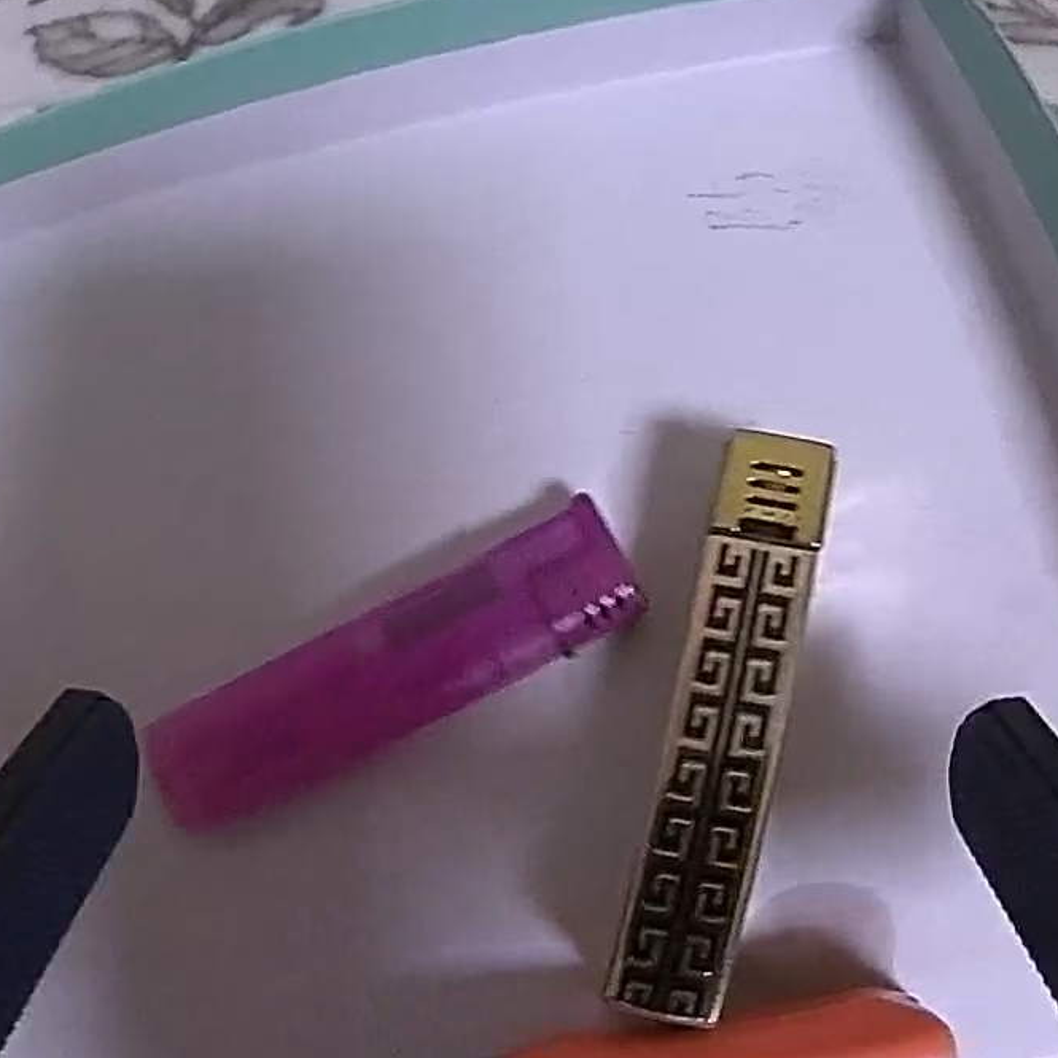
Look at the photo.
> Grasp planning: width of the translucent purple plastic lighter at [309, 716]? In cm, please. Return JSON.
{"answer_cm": 1.8}
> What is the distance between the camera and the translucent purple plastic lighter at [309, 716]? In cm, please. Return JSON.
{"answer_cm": 13.5}
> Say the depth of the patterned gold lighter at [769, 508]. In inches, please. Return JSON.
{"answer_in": 5.0}
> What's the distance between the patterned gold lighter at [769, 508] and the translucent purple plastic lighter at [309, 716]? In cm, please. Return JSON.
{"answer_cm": 7.2}
